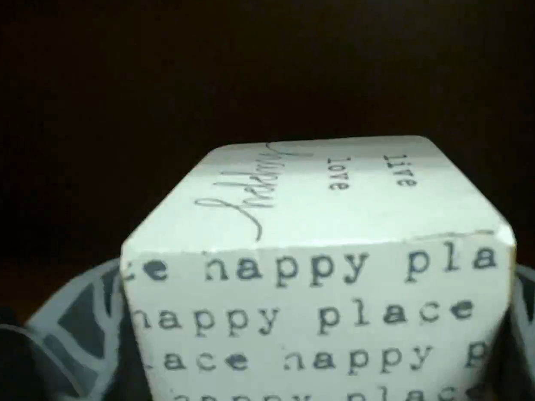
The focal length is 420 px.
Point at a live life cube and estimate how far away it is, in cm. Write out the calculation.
Location: (316, 292)
Endpoints: (135, 333), (505, 312)
Size in the image = sqrt((505 - 135)**2 + (333 - 312)**2) = 371 px
True size ~ 7.9 cm
Distance from the camera = focal length * true size / size in the image = 420 * 7.9 / 371 = 8.9 cm
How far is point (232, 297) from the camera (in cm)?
8.4
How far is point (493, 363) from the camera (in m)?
0.09
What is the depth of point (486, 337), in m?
0.09
